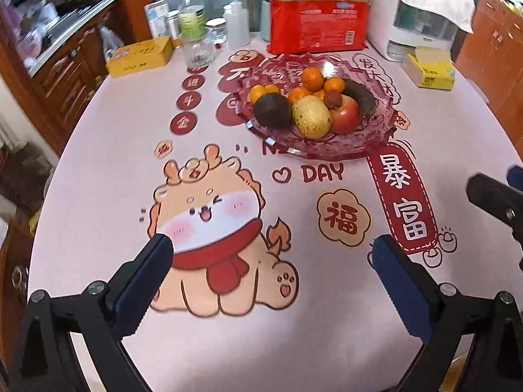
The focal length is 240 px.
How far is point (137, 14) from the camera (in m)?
0.564
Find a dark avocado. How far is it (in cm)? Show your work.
Position in the image: (271, 110)
Edge pixels: (253, 111), (291, 111)
Size in pixels = 291 − 253 = 38 px
True size ≈ 5.9 cm
Distance = focal length × true size / size in pixels = 240 × 5.9 / 38 = 37.3 cm
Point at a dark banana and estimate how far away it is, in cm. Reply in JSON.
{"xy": [364, 98], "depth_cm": 38.6}
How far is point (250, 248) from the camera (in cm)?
31.2
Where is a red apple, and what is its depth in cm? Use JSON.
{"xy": [345, 114], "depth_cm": 38.0}
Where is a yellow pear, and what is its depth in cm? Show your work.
Position in the image: (311, 117)
Edge pixels: (301, 98), (322, 137)
Size in pixels = √((322 − 301)² + (137 − 98)²) = 44 px
True size ≈ 7.1 cm
Distance = focal length × true size / size in pixels = 240 × 7.1 / 44 = 38.7 cm
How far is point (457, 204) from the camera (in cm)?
34.0
